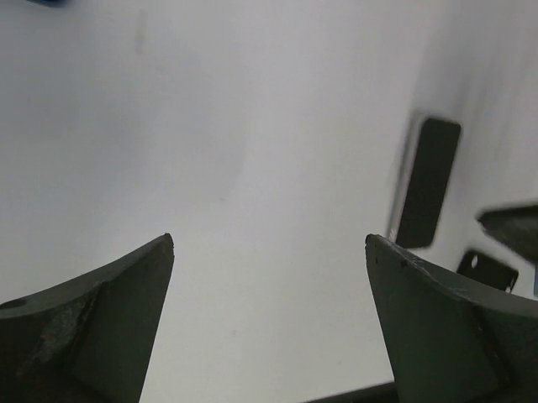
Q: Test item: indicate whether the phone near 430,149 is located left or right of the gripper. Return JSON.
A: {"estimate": "right"}
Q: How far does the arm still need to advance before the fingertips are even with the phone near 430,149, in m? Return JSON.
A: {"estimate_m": 0.181}
